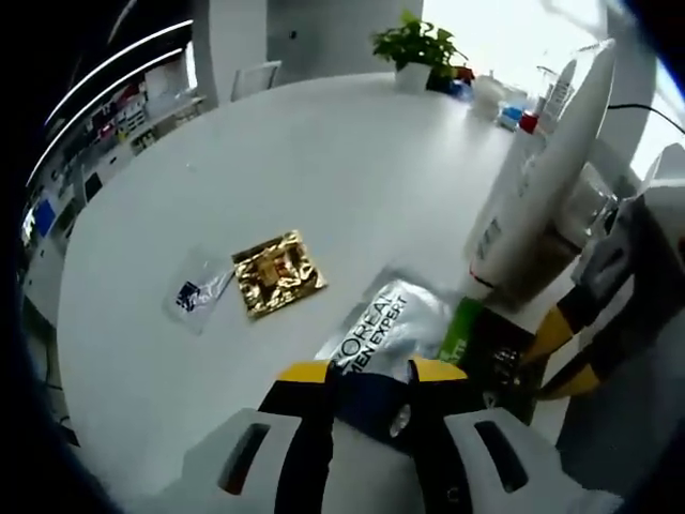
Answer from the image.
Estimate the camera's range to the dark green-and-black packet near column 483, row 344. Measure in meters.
The depth is 0.135 metres.
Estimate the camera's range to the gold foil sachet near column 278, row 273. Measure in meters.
The depth is 0.168 metres.
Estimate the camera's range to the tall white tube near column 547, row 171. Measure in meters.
The depth is 0.066 metres.
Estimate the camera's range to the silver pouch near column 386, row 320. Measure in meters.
The depth is 0.147 metres.
